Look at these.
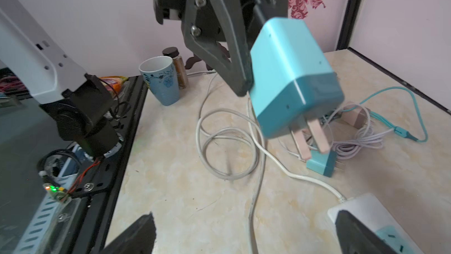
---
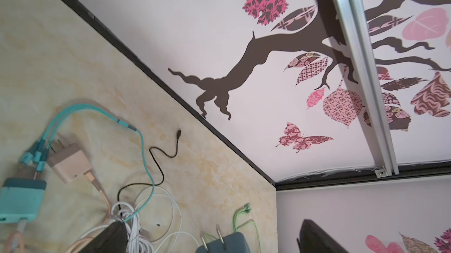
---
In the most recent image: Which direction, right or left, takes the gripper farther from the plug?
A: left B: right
B
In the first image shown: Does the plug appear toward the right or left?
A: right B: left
A
